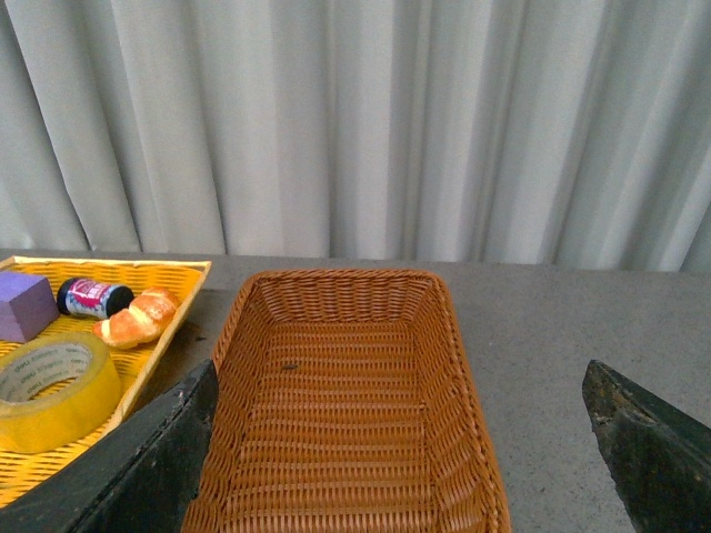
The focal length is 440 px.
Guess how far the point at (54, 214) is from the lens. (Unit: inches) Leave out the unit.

28.1

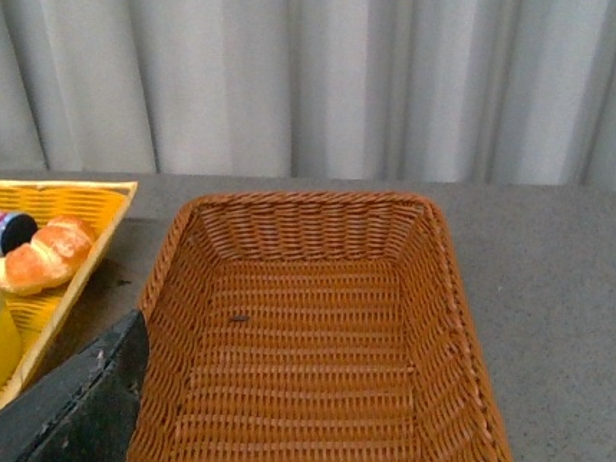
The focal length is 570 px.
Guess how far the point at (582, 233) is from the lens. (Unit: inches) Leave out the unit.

24.7

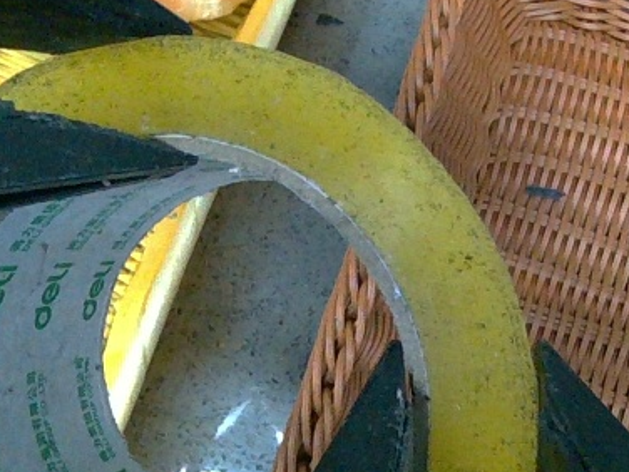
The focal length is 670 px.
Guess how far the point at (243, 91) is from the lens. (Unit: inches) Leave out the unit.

3.8

